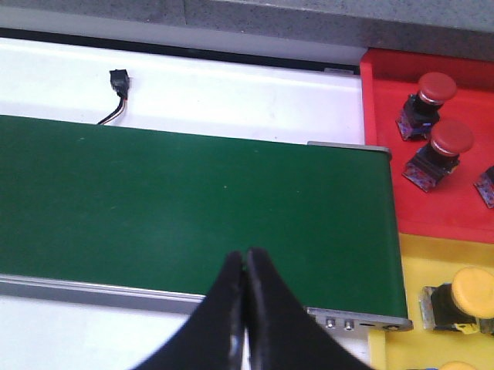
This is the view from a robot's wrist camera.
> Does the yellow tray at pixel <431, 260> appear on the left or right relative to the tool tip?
right
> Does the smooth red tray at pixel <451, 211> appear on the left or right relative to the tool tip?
right
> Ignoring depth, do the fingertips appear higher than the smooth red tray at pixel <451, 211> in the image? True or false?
false
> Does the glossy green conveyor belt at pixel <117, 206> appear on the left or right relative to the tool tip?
left
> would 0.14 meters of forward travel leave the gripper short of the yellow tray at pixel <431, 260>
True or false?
true
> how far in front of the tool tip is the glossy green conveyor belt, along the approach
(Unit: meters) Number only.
0.191
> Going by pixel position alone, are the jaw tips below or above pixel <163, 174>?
below
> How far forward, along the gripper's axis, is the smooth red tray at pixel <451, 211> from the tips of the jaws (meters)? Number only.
0.264
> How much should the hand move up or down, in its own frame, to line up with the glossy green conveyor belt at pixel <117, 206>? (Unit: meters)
down by 0.065
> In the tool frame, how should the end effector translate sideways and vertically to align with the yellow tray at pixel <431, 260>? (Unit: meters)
right by 0.175, down by 0.134
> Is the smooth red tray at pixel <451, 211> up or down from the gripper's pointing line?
down
